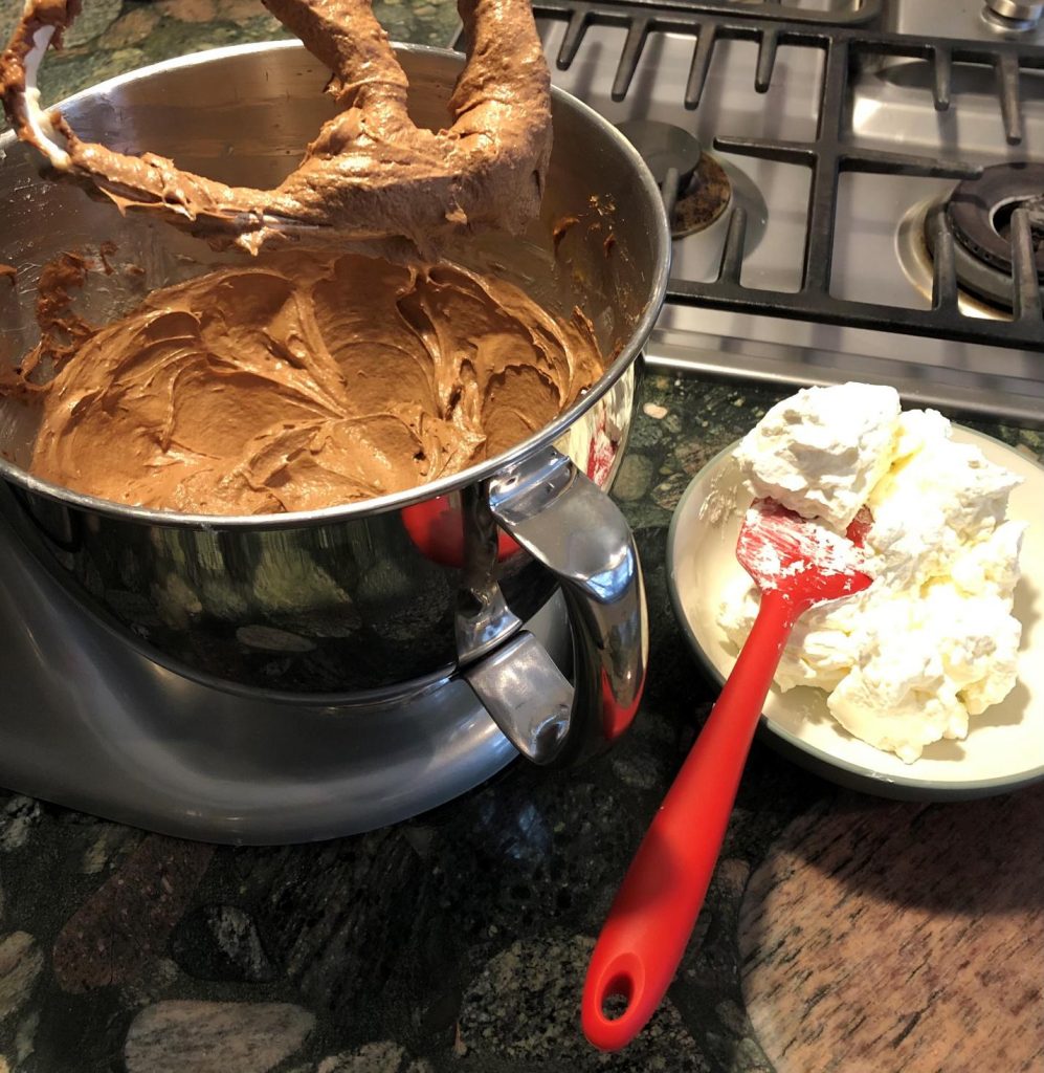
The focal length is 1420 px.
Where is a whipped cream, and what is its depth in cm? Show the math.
Position in the image: (912, 565)
Edge pixels: (845, 385), (941, 735)
Span in the image = √((941 - 845)² + (735 - 385)²) = 363 px
Actual span ≈ 13.3 cm
Depth = focal length × actual span / span in the image = 1420 × 13.3 / 363 = 52.0 cm
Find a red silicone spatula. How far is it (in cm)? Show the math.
Position in the image: (711, 773)
Edge pixels: (599, 1044), (814, 525)
Span in the image = √((814 - 599)² + (1044 - 525)²) = 562 px
Actual span ≈ 18.3 cm
Depth = focal length × actual span / span in the image = 1420 × 18.3 / 562 = 46.2 cm
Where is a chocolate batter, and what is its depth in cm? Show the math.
Position in the image: (307, 387)
Edge pixels: (41, 425), (594, 344)
Span in the image = √((594 - 41)² + (425 - 344)²) = 559 px
Actual span ≈ 23.5 cm
Depth = focal length × actual span / span in the image = 1420 × 23.5 / 559 = 59.7 cm
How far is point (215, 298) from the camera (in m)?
0.609
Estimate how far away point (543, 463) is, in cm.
42.6
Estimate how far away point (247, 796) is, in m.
0.517
